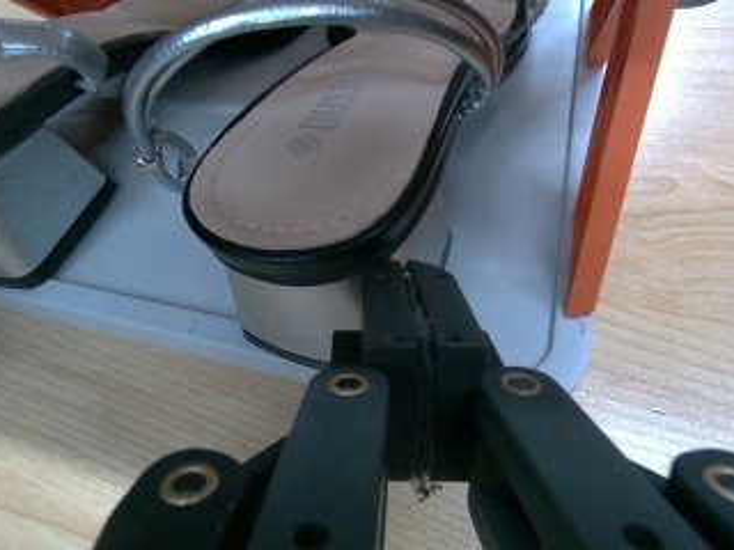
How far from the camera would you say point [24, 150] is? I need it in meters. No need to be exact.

0.15 meters

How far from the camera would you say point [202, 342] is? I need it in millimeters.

146 millimeters

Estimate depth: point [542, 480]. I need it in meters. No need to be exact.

0.05 meters

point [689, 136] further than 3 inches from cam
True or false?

true

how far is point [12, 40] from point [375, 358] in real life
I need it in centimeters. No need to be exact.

12 centimeters

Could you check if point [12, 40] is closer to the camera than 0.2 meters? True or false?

true

